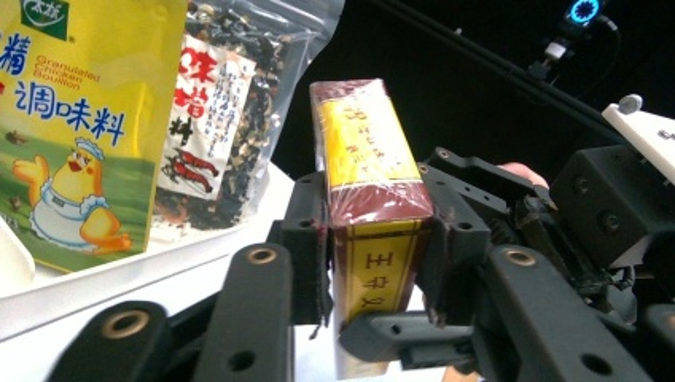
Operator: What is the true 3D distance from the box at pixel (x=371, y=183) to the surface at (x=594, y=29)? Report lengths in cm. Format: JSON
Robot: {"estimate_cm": 119.4}
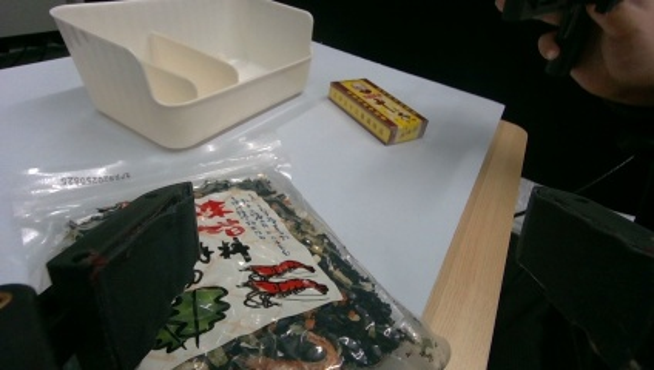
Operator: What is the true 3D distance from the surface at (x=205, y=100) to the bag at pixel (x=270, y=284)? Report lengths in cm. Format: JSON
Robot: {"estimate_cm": 18.8}
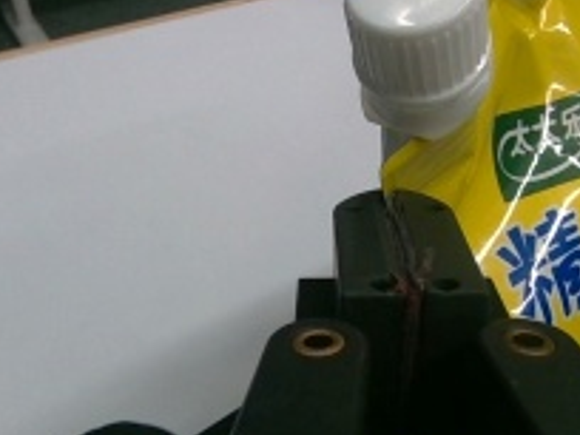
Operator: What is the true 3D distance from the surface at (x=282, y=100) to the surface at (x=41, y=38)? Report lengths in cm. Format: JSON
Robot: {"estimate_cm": 143.7}
